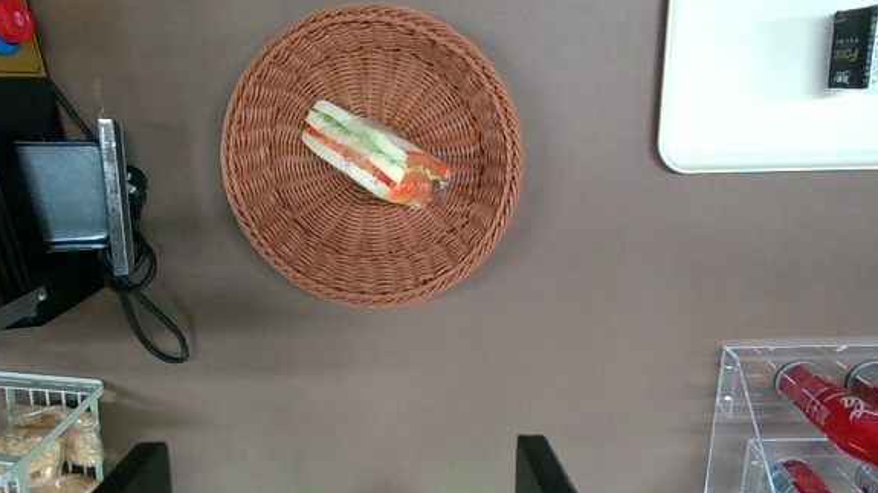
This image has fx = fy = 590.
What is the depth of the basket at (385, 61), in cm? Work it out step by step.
True size: about 29.2 cm
Edges: (371, 5), (371, 306)
Apparent size = 306 - 5 = 301 px
Depth = focal length * true size / apparent size = 590 * 29.2 / 301 = 57.2 cm
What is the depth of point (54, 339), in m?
0.704
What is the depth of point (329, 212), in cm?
63.4
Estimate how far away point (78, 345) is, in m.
0.706
